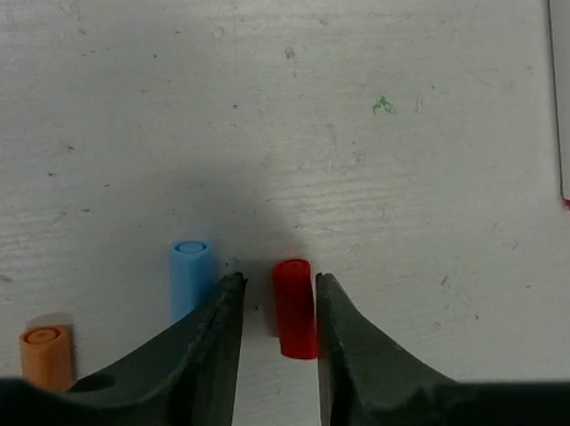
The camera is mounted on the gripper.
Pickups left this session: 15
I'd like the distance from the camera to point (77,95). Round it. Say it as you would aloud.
thirteen centimetres
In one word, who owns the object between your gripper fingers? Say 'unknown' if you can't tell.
Unknown
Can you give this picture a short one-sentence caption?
Dark gripper fingers sit on either side of a small red cylinder, with a blue one and an orange one nearby.
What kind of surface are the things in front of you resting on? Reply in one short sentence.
They are resting on a pale, scuffed flat surface with small marks on it.
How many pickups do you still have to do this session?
15 pickups
